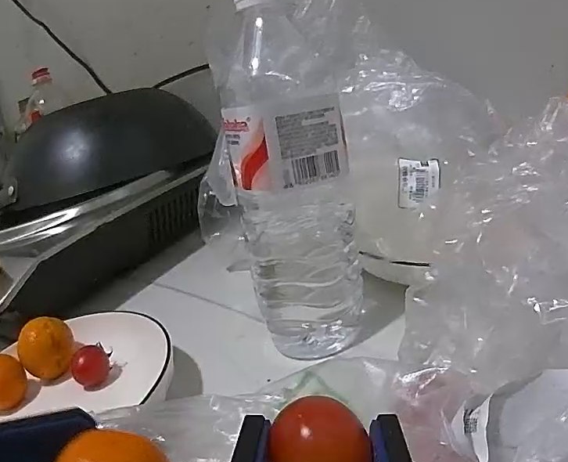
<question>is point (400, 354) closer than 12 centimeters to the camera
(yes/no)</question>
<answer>no</answer>
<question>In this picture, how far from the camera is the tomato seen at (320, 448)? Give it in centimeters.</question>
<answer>That's 10.1 centimeters.</answer>
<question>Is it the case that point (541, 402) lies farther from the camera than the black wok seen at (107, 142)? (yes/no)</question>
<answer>no</answer>
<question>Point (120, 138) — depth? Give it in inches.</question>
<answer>The camera is 19.8 inches from point (120, 138).</answer>
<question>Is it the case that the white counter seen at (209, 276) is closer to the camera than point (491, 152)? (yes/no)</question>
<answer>no</answer>
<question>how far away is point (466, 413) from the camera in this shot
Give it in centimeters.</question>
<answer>Its depth is about 14.5 centimeters.</answer>
